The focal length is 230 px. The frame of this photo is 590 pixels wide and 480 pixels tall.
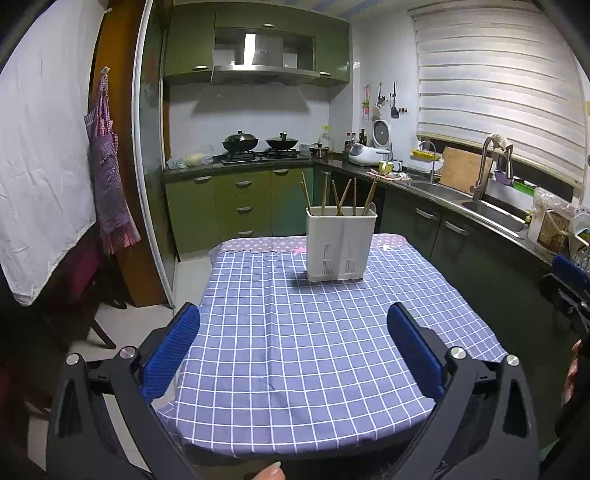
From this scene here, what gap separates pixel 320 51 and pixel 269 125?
96.2cm

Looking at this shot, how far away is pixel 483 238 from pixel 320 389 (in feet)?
2.818

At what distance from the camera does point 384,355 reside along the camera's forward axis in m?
0.320

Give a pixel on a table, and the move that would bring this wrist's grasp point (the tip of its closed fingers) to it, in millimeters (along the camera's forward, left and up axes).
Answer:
(302, 369), offset (175, -16, -159)

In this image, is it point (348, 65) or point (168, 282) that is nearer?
point (168, 282)

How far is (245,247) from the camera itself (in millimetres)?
653

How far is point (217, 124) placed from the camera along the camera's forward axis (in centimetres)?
193.5

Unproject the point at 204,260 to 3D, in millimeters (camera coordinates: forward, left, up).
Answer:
(1926, 794, -164)

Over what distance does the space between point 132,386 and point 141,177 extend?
4.080ft

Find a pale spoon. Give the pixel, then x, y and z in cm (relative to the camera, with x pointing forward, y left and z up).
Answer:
[370, 209], at (48.0, -17.2, 7.3)

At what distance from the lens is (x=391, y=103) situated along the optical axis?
61.37 inches

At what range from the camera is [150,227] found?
1099 millimetres

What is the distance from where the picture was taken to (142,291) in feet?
4.191

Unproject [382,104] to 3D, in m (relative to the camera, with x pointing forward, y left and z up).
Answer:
(1.658, -0.808, 1.241)

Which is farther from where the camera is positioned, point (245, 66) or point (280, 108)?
point (280, 108)

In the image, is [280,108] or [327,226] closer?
[327,226]

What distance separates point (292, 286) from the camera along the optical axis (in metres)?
0.494

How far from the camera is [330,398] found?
25.8cm

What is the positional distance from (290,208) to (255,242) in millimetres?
1398

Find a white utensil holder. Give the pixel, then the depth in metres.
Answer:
(341, 246), 0.469 metres
